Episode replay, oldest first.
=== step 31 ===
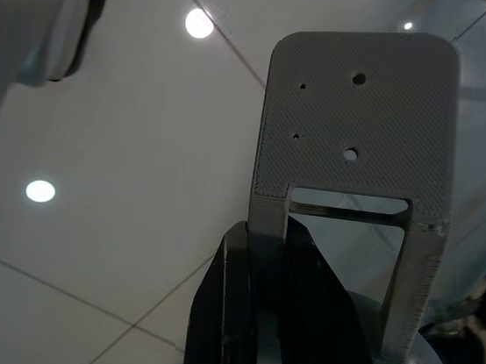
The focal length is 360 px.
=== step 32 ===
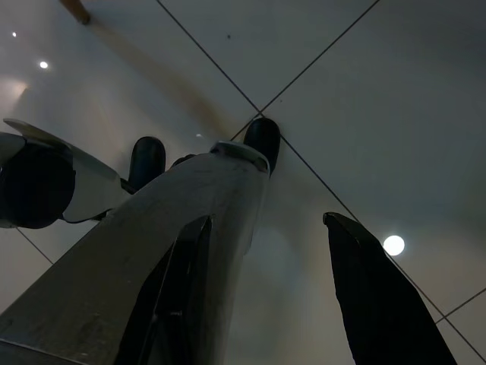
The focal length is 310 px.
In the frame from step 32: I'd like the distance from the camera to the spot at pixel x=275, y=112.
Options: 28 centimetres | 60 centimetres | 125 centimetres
60 centimetres
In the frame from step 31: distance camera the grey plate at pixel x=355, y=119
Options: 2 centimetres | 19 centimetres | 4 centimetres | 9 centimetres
9 centimetres
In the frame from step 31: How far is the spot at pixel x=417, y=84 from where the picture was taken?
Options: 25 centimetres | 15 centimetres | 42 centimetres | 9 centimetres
9 centimetres
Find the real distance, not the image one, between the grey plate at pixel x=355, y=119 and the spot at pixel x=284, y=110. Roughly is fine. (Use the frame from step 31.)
2 centimetres
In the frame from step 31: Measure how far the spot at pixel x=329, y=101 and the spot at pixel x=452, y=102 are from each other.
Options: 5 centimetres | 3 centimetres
3 centimetres
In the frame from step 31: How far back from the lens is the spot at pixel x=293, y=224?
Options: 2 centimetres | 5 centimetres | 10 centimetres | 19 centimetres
10 centimetres
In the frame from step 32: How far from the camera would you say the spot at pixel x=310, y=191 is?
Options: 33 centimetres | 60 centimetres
60 centimetres
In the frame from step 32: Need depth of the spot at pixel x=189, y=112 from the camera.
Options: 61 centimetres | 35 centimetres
61 centimetres
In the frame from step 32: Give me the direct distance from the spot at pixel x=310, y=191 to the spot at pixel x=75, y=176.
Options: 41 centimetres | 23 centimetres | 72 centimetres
41 centimetres
